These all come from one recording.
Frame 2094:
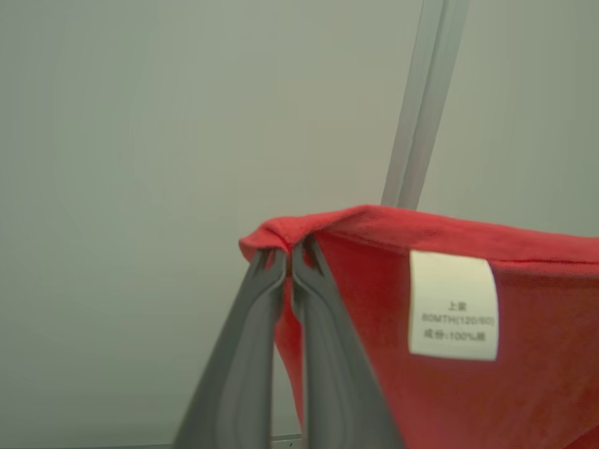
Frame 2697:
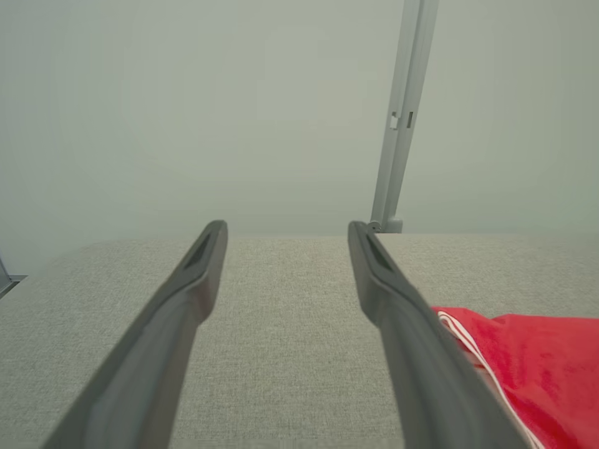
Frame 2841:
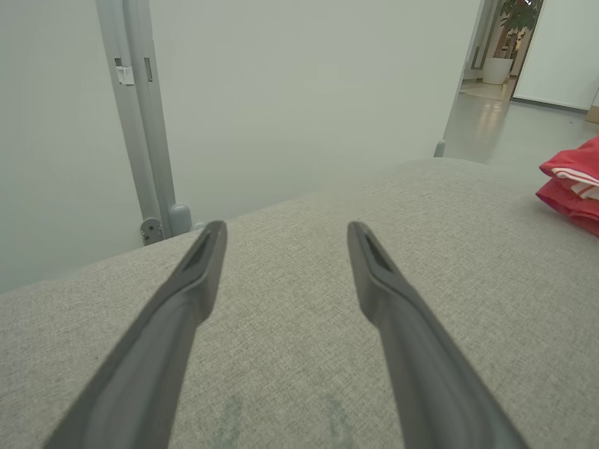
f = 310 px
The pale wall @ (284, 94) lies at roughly 62.4 centimeters from the camera.
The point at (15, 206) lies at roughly 39.9 centimeters from the camera.
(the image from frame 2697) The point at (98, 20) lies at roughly 51.9 centimeters from the camera.
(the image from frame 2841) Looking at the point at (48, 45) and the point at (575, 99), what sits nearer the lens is the point at (48, 45).
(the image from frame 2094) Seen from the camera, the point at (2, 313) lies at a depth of 43.1 centimeters.
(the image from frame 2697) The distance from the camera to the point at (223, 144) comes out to 65.0 centimeters.
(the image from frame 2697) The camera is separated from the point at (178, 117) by 61.6 centimeters.
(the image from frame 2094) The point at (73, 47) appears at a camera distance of 32.8 centimeters.
